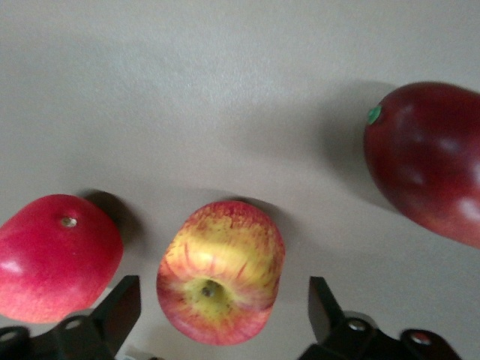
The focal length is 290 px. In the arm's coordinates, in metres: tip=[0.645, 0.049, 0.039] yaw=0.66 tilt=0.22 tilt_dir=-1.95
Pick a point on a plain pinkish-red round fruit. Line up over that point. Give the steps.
Plain pinkish-red round fruit: at (54, 256)
Where the gripper would land: (224, 293)
Offset right in the picture ≈ -0.091 m
Offset up in the picture ≈ 0.024 m
Picture right, in the arm's axes = (cos(yaw), sin(yaw)) = (cos(0.66), sin(0.66)) = (0.790, 0.613)
Picture up, in the arm's axes = (-sin(yaw), cos(yaw)) = (-0.613, 0.790)
Move = offset right × picture right + offset up × picture up = -0.091 × (0.790, 0.613) + 0.024 × (-0.613, 0.790) = (-0.087, -0.037) m
New position = tip + move = (0.645, 0.049) + (-0.087, -0.037) = (0.558, 0.012) m
Distance to move = √((-0.087)² + (-0.037)²) = 0.095 m
Lined up to begin with (within 0.02 m)? 0.095 ≥ 0.02, so no
